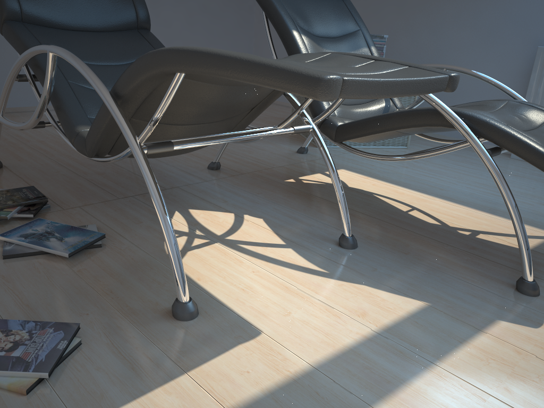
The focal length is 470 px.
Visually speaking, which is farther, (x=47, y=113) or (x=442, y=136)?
(x=442, y=136)

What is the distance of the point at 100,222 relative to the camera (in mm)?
1886

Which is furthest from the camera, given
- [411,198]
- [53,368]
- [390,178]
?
[390,178]

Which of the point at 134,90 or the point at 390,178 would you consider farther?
the point at 390,178

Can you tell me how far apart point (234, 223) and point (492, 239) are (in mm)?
1099

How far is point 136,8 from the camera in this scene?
7.97 feet

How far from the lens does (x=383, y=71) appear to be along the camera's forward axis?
1.30 m

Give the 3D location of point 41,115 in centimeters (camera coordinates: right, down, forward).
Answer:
(-90, -35, 183)

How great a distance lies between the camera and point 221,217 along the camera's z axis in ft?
6.66

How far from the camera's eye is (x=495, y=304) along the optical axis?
4.93 ft

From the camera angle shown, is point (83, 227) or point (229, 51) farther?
point (83, 227)

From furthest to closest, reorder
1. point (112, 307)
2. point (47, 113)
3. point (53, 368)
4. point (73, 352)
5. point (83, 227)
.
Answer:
point (47, 113) → point (83, 227) → point (112, 307) → point (73, 352) → point (53, 368)

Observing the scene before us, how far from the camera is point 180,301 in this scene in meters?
1.31

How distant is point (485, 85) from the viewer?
3.68 metres

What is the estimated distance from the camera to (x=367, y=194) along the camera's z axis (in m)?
2.47

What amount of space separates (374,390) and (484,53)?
10.9 feet

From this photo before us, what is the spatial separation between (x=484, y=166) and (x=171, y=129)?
2377mm

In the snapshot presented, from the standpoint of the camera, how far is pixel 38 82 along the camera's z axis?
3.92 metres

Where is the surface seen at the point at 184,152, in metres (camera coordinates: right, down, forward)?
(-0.37, -0.21, 1.97)

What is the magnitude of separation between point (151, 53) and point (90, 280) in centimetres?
72

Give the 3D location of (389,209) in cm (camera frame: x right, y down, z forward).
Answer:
(57, 3, 227)

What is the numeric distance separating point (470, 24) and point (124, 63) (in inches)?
109

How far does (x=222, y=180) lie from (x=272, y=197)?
341mm
